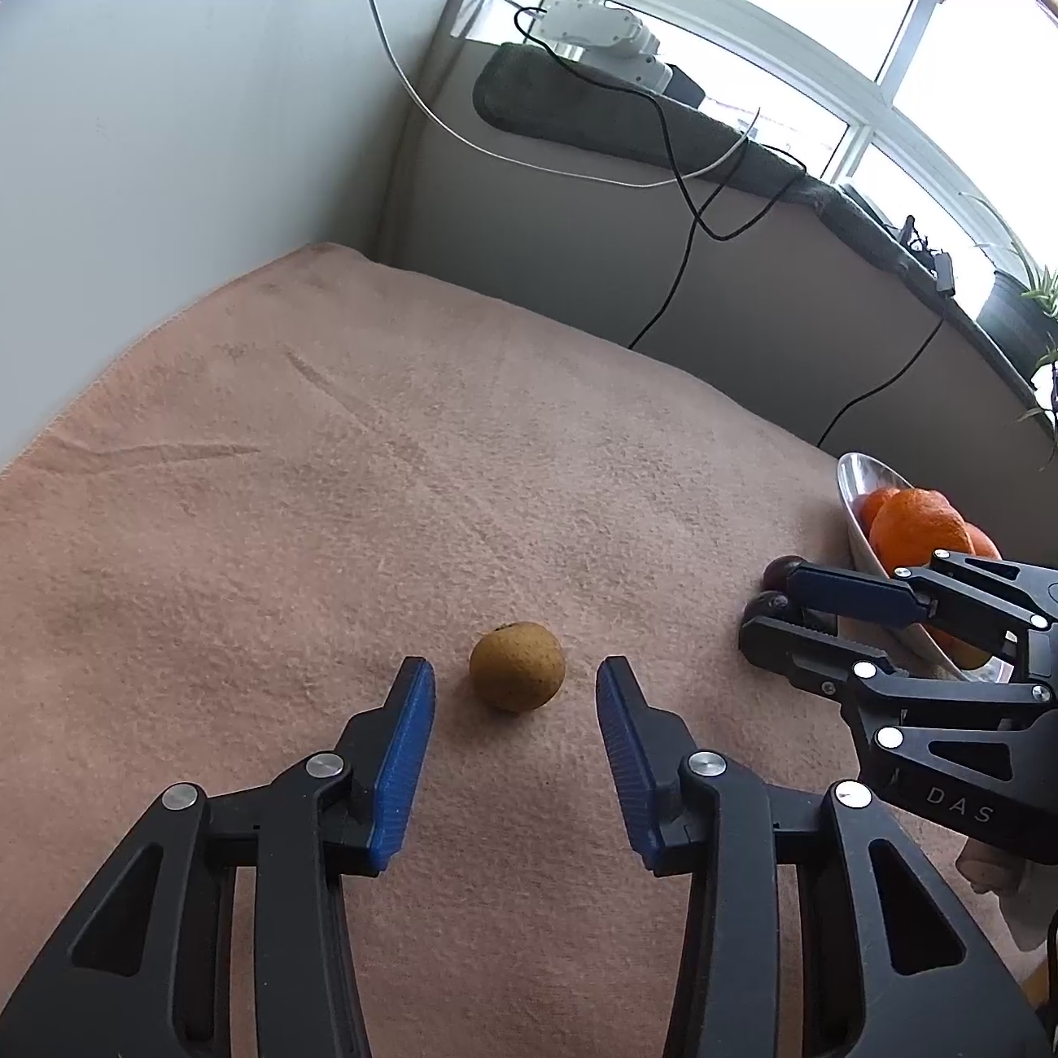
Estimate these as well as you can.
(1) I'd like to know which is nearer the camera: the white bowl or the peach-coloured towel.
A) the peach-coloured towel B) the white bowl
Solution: A)
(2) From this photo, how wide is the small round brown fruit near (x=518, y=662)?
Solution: 1.0 in
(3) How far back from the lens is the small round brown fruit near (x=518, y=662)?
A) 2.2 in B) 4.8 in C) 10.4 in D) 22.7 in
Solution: B)
